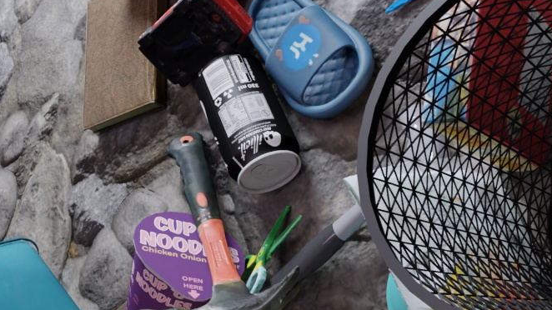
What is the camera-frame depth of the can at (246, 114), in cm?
83.2
